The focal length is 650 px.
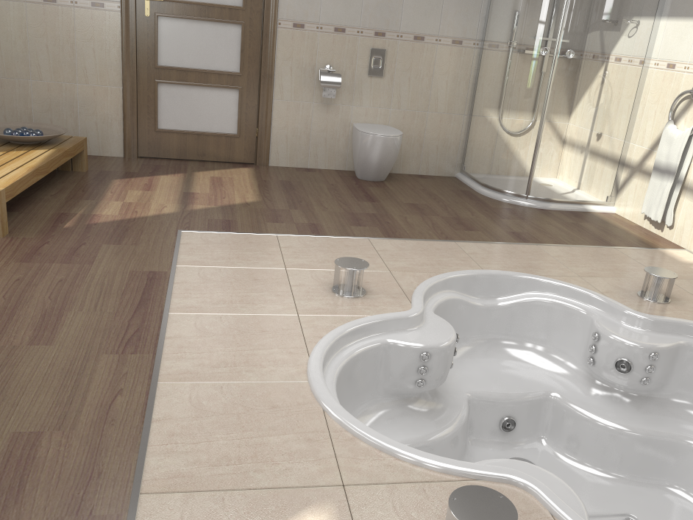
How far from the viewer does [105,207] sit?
361 cm

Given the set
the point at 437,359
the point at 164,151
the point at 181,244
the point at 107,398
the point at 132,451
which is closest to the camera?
the point at 132,451

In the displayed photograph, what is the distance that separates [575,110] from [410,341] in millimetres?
2642

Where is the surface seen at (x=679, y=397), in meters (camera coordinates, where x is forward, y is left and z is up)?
(2.87, -1.47, -0.61)

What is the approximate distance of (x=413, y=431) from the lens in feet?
8.43

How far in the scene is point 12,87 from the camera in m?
4.53

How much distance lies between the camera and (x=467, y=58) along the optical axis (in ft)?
16.5

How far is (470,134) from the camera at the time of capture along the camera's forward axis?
16.9 ft

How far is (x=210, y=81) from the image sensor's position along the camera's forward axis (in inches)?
188

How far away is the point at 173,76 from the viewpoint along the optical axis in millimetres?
4709

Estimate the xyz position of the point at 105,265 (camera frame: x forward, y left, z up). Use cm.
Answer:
(283, 105, -2)

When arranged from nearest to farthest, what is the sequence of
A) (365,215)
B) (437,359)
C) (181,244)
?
1. (437,359)
2. (181,244)
3. (365,215)

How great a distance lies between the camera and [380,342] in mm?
2519

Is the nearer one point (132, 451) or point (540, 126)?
point (132, 451)

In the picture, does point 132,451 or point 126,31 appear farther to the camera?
point 126,31

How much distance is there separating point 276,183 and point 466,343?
1.95 meters

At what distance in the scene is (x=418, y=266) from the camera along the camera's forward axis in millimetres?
3218

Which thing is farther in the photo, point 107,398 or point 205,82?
point 205,82

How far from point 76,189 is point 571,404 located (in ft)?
9.84

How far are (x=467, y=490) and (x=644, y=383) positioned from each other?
1669 millimetres

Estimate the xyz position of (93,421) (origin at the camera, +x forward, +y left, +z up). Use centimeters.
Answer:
(177, 69, -44)

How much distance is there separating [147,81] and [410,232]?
232cm

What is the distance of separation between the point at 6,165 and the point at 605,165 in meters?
3.79
